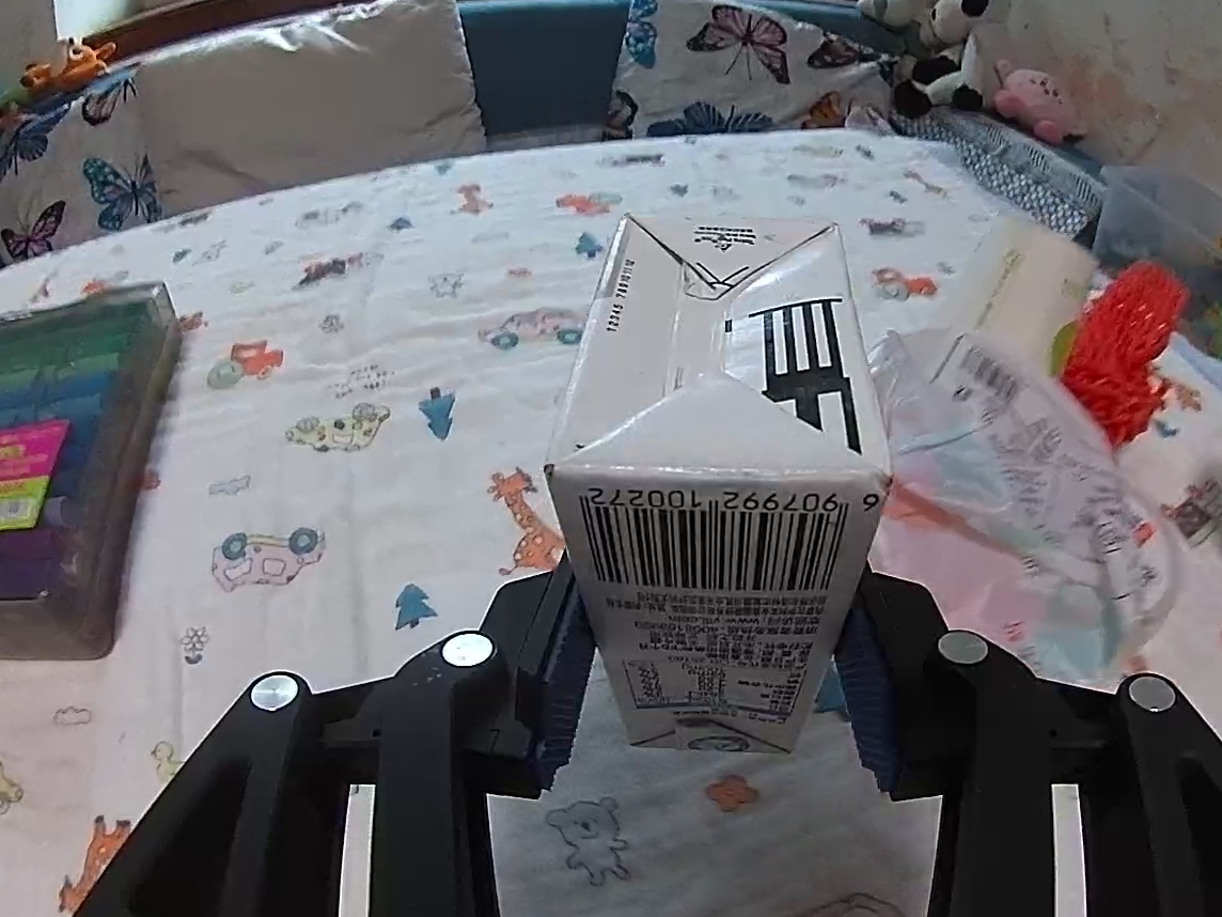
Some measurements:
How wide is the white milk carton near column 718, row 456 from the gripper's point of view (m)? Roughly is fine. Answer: Roughly 0.04 m.
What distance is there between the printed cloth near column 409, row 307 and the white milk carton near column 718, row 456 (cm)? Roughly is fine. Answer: Roughly 29 cm.
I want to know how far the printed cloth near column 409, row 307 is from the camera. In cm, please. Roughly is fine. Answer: Roughly 32 cm.
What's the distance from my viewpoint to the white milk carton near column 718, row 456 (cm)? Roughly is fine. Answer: Roughly 8 cm.
